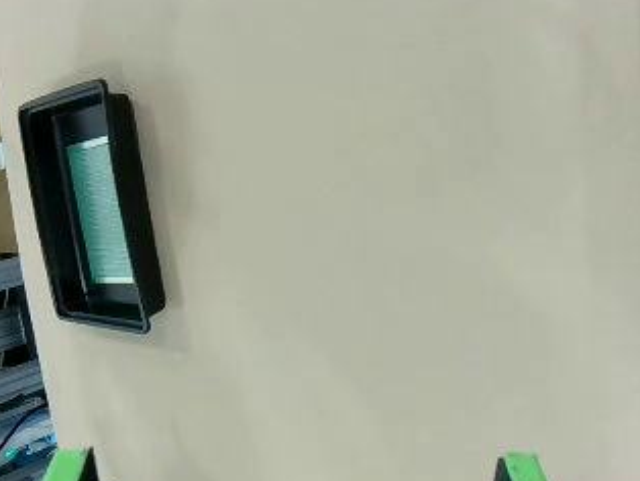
Query: Is the gap between the camera and the spot at pixel 29,88 smaller than 90 cm? Answer in JSON.
Result: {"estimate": true}
Query: Depth of the spot at pixel 441,221 from the viewer in centimetres? No need to be exact. Answer in JSON.
Result: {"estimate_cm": 38}
Query: Looking at this photo, is the spot at pixel 433,113 farther from the camera than the spot at pixel 255,367? Answer in JSON.
Result: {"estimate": false}
